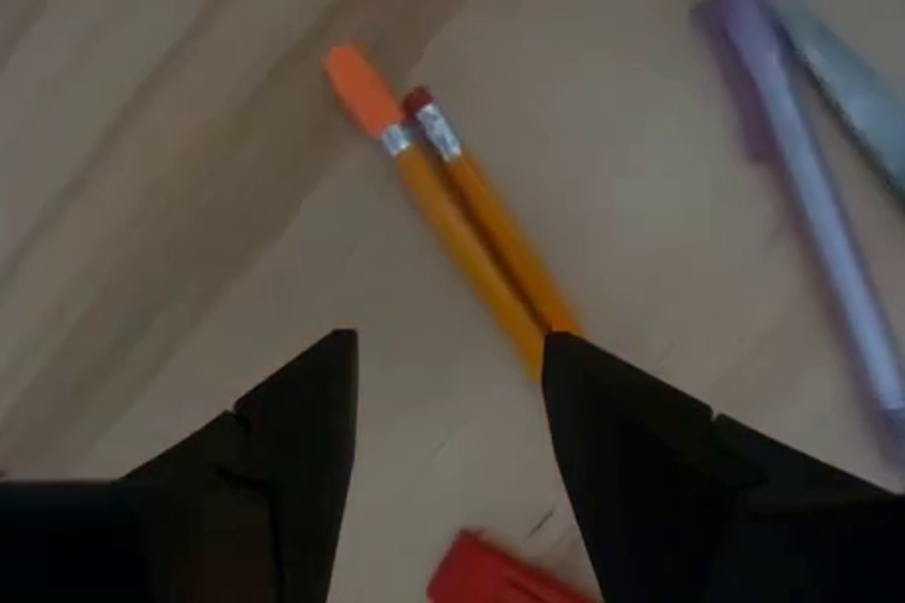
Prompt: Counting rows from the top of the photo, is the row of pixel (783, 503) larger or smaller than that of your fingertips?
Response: Larger

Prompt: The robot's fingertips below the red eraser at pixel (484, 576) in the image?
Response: No

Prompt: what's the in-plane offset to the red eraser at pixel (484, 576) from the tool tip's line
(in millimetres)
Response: Right by 13 millimeters; down by 84 millimeters

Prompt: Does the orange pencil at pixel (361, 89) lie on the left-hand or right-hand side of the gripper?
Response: Left

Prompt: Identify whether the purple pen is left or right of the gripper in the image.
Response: Right

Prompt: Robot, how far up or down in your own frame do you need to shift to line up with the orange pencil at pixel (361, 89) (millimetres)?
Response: Up by 40 millimeters

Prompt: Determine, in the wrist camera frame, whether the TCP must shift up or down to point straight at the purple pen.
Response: Up

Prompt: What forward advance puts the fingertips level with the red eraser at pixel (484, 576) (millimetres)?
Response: ~35 millimeters

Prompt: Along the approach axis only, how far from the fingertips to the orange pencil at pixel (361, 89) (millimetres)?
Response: ~69 millimeters

